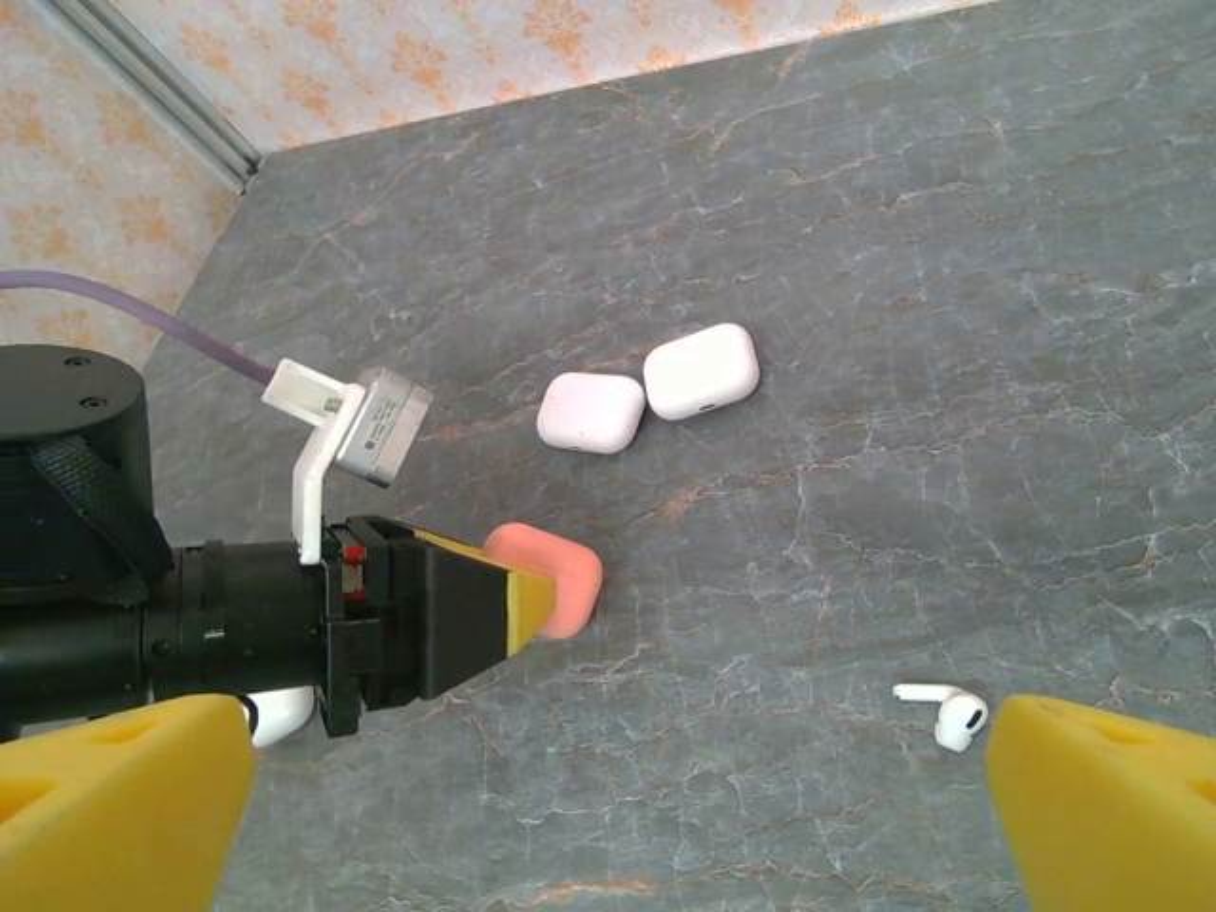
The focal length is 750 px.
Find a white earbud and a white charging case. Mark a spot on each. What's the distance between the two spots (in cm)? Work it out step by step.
White earbud: pixel (964, 713), depth ≈ 26.8 cm
White charging case: pixel (703, 371), depth ≈ 37.9 cm
Difference in the image plane ≈ 15.8 cm
Depth difference = 37.9 − 26.8 = 11.1 cm
Distance = √(difference in the image plane² + depth difference²) = √(15.8² + 11.1²) = 19.3 cm
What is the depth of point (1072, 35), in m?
0.408
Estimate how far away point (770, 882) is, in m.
0.280
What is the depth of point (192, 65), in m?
0.717
